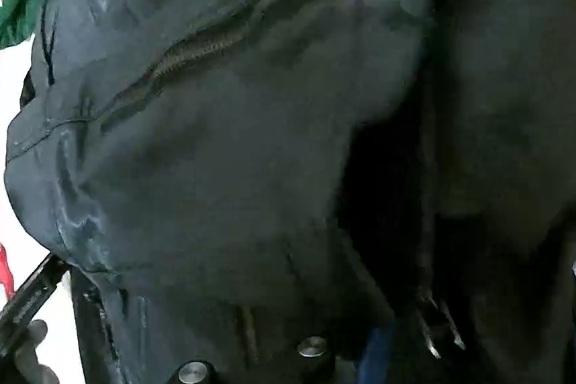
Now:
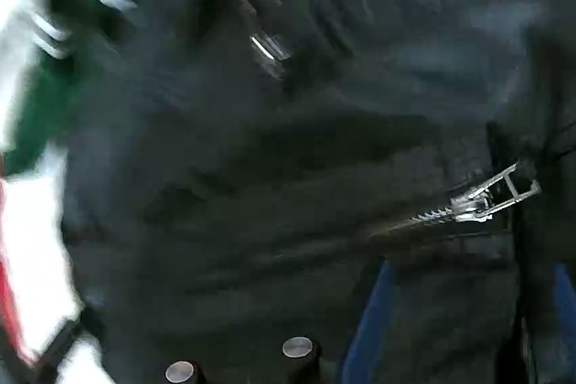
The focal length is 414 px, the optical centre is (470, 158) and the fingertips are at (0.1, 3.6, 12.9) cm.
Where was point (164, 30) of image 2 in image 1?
out of view
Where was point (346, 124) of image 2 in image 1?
out of view
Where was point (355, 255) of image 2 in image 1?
[248, 40]
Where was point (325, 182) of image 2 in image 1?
out of view
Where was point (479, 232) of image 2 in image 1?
out of view
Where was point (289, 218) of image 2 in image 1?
[198, 10]
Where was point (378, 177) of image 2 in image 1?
out of view
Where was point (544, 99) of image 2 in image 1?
out of view
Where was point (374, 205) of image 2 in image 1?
out of view
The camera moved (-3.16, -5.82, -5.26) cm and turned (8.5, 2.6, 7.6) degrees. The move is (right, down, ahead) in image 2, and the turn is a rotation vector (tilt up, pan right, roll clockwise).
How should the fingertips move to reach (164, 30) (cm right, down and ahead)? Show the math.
Match in image 1: out of view, so can't triangulate
Depth: about 20.8 cm
Right of the camera: about -20.2 cm
Down from the camera: about -8.4 cm
Offset = (right, down, depth) - fingertips = (-20.2, -8.4, 20.8) - (0.1, 3.6, 12.9) = (-20.3, -12.0, 7.9) cm
Is that point where the fingertips would close? no
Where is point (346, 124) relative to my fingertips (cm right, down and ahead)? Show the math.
Match in image 1: out of view, so can't triangulate
Depth: about 18.1 cm
Right of the camera: about -5.6 cm
Down from the camera: about -1.5 cm
Offset = (right, down, depth) - fingertips = (-5.6, -1.5, 18.1) - (0.1, 3.6, 12.9) = (-5.7, -5.1, 5.2) cm
Is that point where the fingertips would close? no
